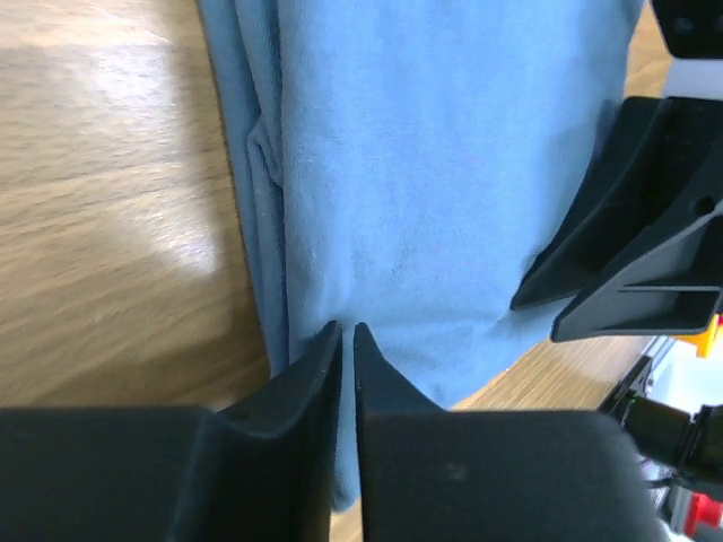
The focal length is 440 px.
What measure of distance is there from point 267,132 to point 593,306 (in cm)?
16.3

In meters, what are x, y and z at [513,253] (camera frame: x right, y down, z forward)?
(0.072, -0.012, 0.214)

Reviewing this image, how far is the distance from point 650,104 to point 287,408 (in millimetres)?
236

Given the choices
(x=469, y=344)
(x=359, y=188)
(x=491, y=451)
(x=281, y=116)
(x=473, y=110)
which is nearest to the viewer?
(x=491, y=451)

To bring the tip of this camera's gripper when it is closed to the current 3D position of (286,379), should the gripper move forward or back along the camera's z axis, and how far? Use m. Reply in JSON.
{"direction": "back", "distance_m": 0.055}

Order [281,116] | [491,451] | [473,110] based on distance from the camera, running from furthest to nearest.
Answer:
[473,110] → [281,116] → [491,451]

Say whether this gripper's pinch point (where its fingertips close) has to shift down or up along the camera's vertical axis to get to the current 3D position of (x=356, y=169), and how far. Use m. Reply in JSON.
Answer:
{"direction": "up", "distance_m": 0.051}

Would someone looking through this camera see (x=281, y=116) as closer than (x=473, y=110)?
Yes

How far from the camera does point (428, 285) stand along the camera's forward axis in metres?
0.178

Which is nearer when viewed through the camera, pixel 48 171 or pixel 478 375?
pixel 48 171

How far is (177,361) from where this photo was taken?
12.9cm

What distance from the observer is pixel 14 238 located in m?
0.096

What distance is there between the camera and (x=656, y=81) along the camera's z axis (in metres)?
0.374

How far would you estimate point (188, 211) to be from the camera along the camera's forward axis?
0.122m

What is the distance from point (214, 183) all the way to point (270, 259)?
0.090ft

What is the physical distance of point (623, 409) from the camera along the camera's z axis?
1.574 ft

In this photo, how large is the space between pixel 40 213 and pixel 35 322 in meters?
0.025

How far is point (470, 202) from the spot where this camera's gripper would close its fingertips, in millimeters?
80

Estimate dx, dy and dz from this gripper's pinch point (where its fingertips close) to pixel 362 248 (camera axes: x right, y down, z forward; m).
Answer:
(0.005, -0.026, 0.002)

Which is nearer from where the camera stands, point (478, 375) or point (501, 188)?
point (501, 188)

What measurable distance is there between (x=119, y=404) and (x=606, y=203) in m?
0.228

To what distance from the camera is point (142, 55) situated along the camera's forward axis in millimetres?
106

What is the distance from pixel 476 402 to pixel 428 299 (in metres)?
0.115

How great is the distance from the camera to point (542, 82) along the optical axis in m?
0.202

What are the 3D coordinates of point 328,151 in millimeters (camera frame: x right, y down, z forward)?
(-11, -37, 131)

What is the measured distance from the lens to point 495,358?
9.20 inches

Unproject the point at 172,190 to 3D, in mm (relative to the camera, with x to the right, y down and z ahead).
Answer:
(-51, -23, 117)
